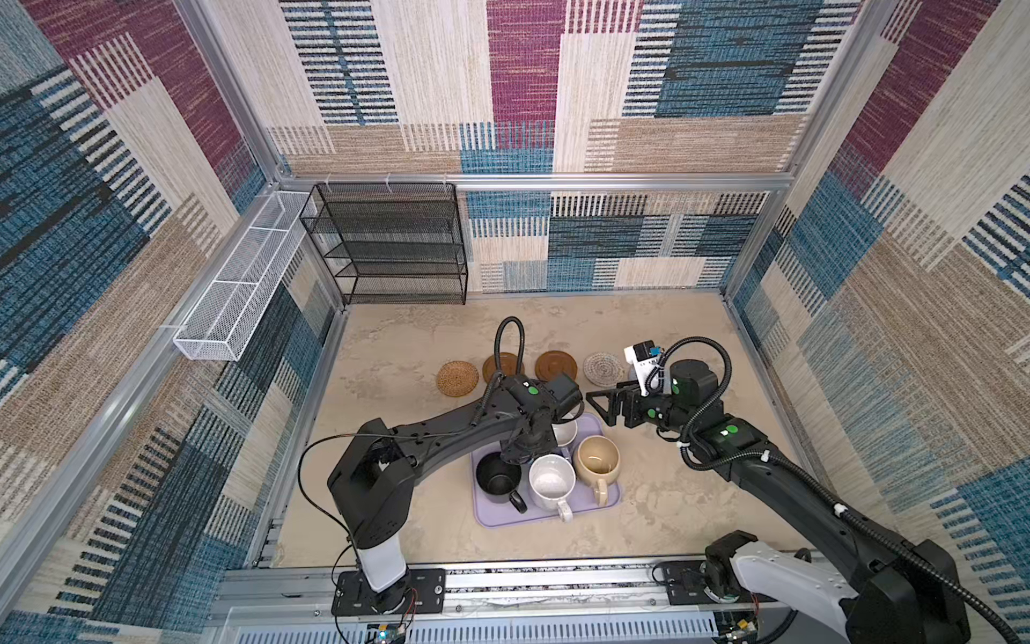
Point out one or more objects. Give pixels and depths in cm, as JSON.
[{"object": "black wire mesh shelf", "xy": [378, 240], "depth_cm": 111.1}, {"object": "beige mug", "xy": [597, 458], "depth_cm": 89.3}, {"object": "white wire mesh basket", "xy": [229, 308], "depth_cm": 73.8}, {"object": "white mug", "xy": [552, 477], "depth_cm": 86.6}]
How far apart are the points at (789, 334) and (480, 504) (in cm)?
84.1
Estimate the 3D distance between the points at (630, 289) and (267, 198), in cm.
98.4
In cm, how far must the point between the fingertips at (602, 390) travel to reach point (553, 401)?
18.3
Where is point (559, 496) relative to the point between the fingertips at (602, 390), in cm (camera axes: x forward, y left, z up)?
-3.5, 8.8, -19.4
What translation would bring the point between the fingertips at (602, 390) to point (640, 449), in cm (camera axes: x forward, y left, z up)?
12.3, -11.0, -15.1
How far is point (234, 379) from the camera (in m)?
0.81
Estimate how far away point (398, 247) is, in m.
1.13
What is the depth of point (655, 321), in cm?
119.2
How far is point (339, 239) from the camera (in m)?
1.07
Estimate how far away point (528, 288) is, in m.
1.25
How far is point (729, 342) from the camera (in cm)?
112.2
